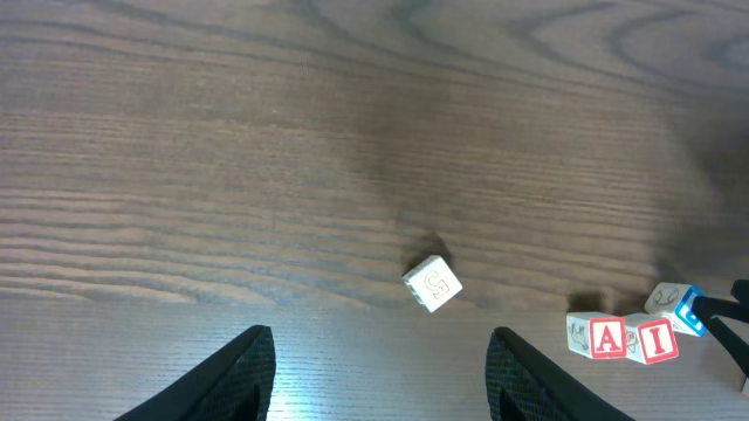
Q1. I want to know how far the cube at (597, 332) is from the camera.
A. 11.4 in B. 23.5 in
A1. A.

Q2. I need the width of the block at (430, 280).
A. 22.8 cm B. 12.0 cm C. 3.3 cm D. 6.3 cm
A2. C.

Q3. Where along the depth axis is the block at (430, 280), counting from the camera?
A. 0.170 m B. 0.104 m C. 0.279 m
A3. C.

